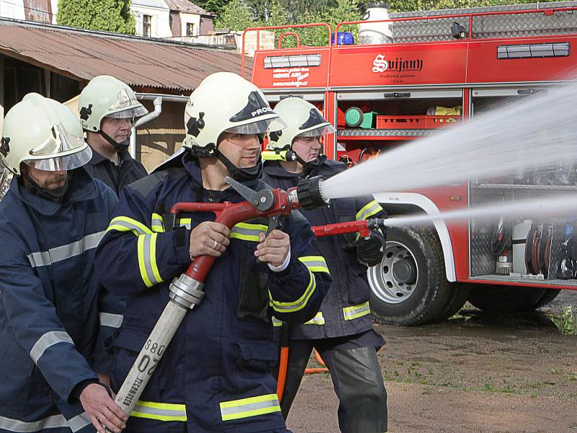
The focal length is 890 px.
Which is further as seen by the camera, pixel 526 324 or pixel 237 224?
pixel 526 324

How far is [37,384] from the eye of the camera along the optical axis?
3004 millimetres

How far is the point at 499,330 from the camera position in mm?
8953

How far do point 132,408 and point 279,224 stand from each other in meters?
0.71

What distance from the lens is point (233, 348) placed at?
2.72 m

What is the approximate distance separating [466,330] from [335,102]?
2668mm

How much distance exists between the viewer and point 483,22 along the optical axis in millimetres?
8578

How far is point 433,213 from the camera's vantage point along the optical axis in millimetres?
8523

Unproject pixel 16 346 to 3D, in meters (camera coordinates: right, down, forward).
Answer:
(-0.91, 0.43, 2.99)

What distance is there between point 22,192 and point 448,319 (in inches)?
277

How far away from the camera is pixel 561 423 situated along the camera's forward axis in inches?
222

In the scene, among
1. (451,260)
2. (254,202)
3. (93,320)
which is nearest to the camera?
(254,202)

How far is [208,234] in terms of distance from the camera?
8.70ft

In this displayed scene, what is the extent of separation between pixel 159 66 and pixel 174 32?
38238 mm

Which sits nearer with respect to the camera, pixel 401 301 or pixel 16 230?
pixel 16 230

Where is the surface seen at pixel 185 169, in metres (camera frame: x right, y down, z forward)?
(-0.35, -0.16, 2.98)

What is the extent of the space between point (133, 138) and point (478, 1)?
52.2 ft

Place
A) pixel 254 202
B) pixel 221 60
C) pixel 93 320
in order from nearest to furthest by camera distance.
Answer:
1. pixel 254 202
2. pixel 93 320
3. pixel 221 60

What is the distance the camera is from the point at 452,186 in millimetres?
8289

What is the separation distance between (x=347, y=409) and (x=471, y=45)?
488 cm

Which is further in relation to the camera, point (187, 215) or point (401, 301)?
point (401, 301)

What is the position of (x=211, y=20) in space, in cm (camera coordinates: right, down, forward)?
(-508, -1294, 5900)

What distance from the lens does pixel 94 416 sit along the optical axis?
268 centimetres
